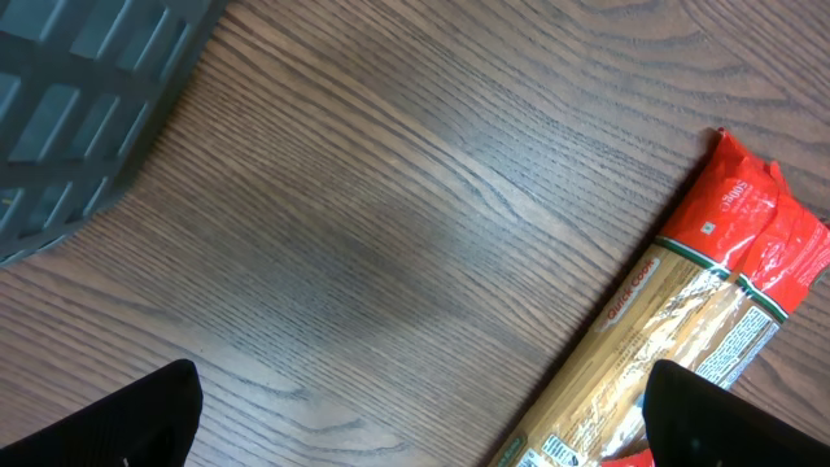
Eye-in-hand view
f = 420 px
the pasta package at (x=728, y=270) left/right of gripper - right
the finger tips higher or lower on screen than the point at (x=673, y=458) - higher
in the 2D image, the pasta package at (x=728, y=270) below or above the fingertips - above
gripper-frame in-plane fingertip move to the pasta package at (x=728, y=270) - right 6.4 in, down 1.6 in
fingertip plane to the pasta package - 4.6 in
